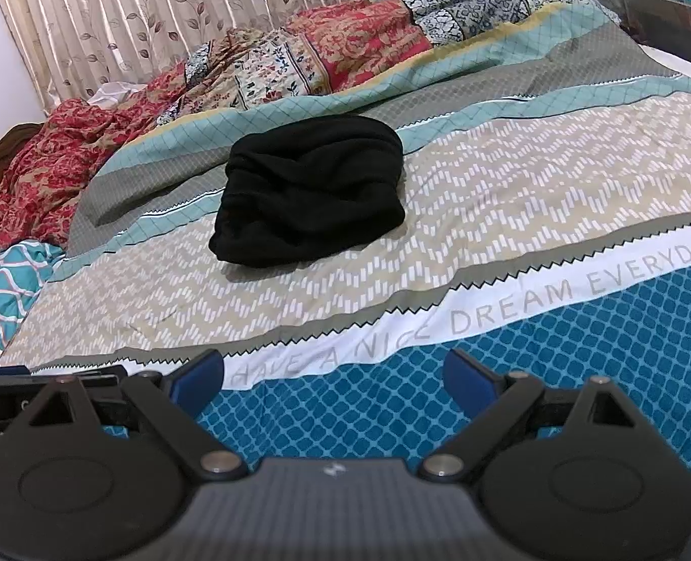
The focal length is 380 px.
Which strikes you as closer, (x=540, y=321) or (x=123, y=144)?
(x=540, y=321)

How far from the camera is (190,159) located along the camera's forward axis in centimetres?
70.0

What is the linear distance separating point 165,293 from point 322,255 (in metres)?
0.210

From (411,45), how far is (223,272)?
57.8 centimetres

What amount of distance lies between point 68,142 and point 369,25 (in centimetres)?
91.8

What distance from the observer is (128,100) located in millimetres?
959

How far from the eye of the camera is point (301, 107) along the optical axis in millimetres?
644

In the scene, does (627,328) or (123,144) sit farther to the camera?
(123,144)

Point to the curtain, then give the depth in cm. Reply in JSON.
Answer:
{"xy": [137, 5], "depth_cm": 95.6}

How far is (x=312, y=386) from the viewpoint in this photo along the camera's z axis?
277mm

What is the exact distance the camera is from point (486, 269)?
0.948 feet

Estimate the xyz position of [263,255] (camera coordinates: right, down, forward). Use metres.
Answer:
(-0.088, -0.026, 0.396)

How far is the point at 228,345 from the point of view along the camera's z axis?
0.347 metres

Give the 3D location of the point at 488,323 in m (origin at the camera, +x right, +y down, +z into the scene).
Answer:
(0.103, 0.031, 0.257)

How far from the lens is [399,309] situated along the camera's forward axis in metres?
0.296

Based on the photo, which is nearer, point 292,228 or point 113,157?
point 292,228

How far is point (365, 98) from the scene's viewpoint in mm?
644

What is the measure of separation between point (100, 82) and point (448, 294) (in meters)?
1.568
